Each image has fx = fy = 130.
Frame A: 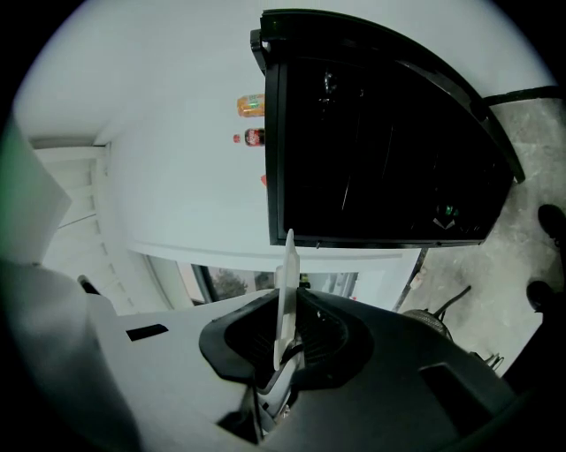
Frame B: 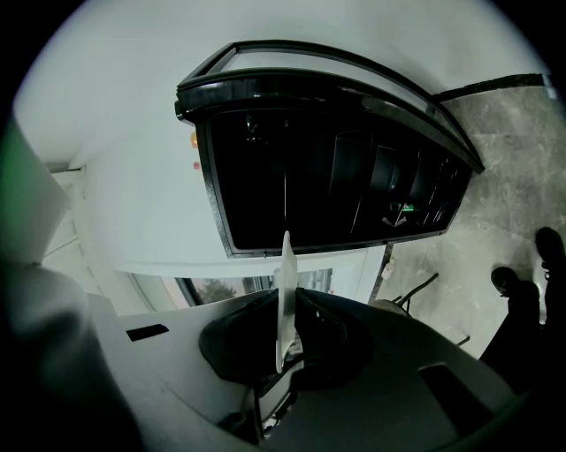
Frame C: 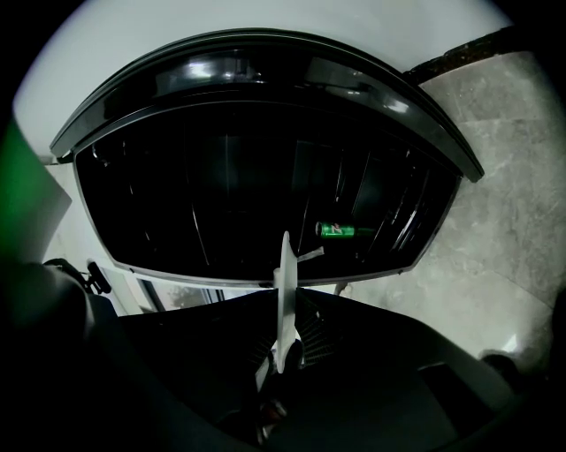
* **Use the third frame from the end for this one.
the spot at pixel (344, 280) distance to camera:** 121.1 centimetres
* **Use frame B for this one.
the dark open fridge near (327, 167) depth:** 48.9 centimetres
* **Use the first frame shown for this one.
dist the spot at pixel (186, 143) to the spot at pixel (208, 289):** 131.7 centimetres
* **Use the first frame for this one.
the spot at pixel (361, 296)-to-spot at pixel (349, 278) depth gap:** 16.5 centimetres
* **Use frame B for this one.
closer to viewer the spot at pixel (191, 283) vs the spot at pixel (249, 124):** The spot at pixel (249, 124)
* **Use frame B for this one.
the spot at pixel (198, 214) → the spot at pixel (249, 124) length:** 50.4 centimetres
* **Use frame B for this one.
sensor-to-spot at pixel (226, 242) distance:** 32.6 centimetres
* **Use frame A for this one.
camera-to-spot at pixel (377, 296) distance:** 80.4 centimetres
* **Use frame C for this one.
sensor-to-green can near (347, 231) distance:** 38.2 centimetres
